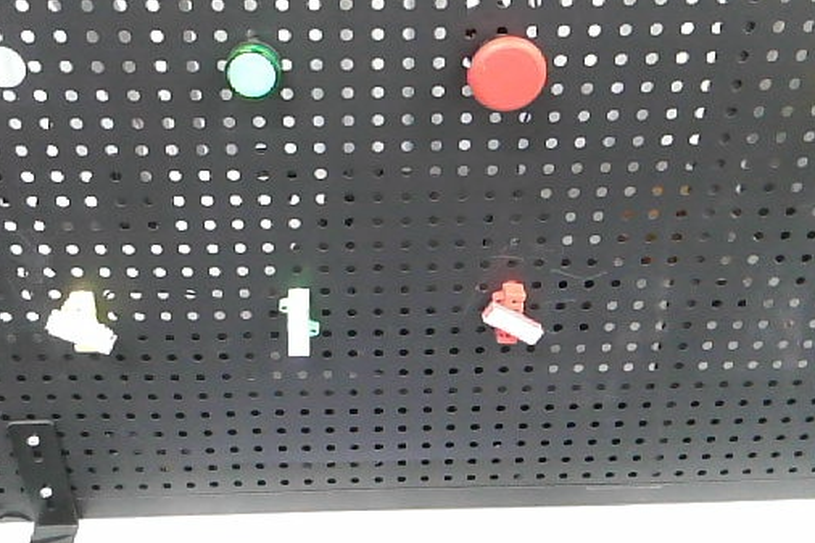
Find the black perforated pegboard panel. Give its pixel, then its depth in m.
(218, 139), 0.423 m
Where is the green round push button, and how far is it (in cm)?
(253, 70), 39.3 cm
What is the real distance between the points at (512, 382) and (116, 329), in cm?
24.8
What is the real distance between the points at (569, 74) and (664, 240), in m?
0.126
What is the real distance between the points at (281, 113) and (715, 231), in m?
0.263
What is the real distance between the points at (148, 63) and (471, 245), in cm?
20.4
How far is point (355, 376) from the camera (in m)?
0.500
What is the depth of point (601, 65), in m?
0.412
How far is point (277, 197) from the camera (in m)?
0.440
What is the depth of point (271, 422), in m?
0.517
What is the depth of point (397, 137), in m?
0.427
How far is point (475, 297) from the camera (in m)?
0.474
